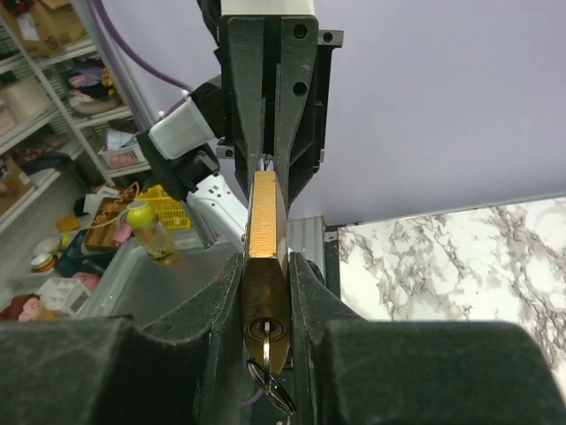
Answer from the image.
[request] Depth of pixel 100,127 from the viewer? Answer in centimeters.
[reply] about 225.8 cm
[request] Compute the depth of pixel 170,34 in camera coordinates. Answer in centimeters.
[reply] about 61.7 cm
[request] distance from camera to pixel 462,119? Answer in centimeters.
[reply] about 68.4 cm
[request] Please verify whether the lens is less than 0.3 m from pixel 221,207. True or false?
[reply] false
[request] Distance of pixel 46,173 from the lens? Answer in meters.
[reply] about 2.118 m
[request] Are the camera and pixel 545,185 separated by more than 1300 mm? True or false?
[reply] false
